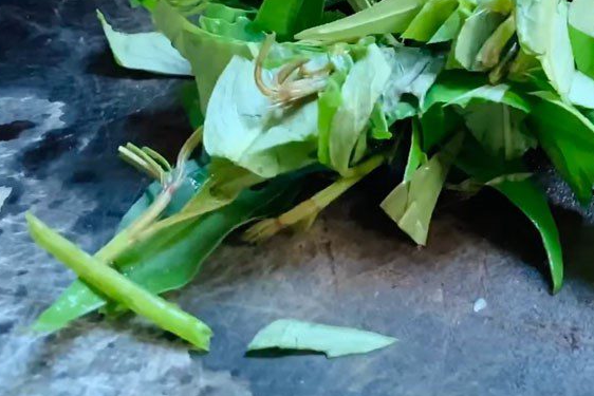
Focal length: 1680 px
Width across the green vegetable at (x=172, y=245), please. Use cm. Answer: My estimate is 1.9 centimetres.
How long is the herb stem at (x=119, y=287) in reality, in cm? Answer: It's 4.0 centimetres long.
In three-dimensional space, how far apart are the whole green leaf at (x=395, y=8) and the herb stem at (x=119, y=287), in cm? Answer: Estimated: 8.1 centimetres.
